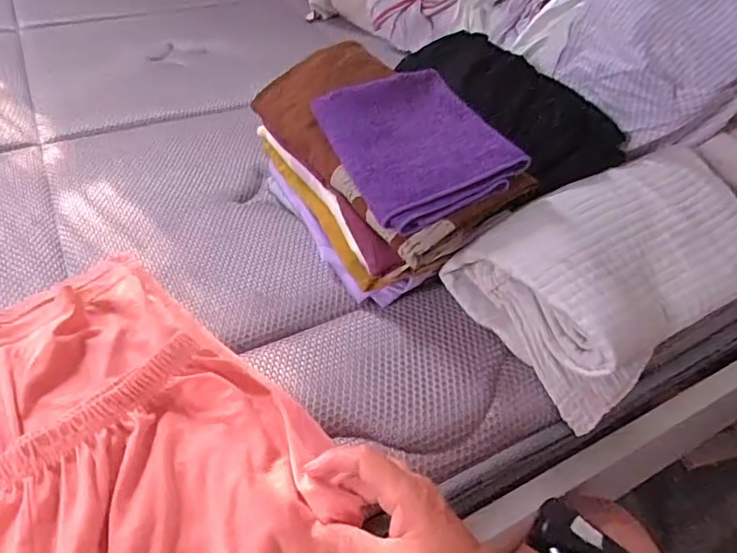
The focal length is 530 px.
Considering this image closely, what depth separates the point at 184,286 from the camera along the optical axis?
1.691ft

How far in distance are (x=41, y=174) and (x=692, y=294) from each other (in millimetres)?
700

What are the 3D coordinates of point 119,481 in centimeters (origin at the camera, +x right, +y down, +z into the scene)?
(-16.5, 13.5, 34.9)

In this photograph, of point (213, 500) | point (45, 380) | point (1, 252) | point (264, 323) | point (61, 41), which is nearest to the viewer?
point (213, 500)

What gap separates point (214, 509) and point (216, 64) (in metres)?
0.75

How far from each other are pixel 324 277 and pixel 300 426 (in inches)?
6.74

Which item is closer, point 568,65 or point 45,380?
point 45,380

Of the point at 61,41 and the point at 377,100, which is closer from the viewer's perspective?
the point at 377,100

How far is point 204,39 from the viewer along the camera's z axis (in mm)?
922

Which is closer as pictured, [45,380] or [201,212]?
[45,380]

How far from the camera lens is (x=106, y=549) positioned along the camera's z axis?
322 millimetres

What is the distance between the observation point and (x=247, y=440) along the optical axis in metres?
0.38

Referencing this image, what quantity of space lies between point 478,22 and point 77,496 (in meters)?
0.79

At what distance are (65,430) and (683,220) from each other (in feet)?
1.69

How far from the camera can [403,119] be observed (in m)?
0.49

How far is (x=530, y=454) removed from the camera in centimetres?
44.0

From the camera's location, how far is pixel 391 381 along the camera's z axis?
1.475 feet

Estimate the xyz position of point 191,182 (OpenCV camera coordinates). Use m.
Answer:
(-0.216, -0.114, 0.645)

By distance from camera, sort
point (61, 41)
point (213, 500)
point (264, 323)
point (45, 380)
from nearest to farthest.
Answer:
1. point (213, 500)
2. point (45, 380)
3. point (264, 323)
4. point (61, 41)

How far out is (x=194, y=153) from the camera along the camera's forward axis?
2.239 ft

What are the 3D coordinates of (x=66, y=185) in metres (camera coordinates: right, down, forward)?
(-0.355, -0.107, 0.620)

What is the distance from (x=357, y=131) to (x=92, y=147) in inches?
15.70

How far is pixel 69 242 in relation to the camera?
0.56 metres
